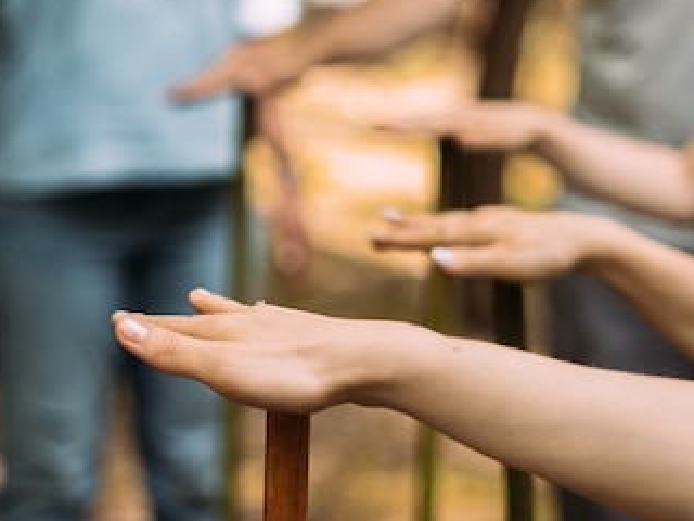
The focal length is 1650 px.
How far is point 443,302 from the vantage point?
230cm

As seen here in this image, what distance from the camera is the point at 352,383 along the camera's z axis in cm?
143

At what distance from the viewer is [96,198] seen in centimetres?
310

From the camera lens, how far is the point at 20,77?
3104 mm

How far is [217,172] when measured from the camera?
320cm

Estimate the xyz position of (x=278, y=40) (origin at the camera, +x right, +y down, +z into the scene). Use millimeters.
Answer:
(-129, -415, 3121)

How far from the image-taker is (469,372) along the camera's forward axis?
147 centimetres

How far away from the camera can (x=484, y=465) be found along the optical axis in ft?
18.9

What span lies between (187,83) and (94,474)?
0.83 meters

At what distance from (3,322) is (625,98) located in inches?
48.1

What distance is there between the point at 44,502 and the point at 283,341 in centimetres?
185

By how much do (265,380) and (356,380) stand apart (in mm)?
88

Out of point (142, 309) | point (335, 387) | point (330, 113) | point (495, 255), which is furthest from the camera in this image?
point (330, 113)

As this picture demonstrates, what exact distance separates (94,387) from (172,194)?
0.40 meters

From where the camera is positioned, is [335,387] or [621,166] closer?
[335,387]

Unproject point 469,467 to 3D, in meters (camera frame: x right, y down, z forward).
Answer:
(0.43, 0.72, 5.71)

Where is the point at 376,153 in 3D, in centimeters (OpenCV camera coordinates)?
(19, -71, 1099)

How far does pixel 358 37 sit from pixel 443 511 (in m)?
2.62

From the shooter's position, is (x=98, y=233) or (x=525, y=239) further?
(x=98, y=233)

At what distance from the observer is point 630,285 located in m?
2.11

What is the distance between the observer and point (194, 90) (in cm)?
284

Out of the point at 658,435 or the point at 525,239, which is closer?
the point at 658,435

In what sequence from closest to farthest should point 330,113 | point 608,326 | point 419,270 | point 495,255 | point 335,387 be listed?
point 335,387 → point 495,255 → point 608,326 → point 419,270 → point 330,113
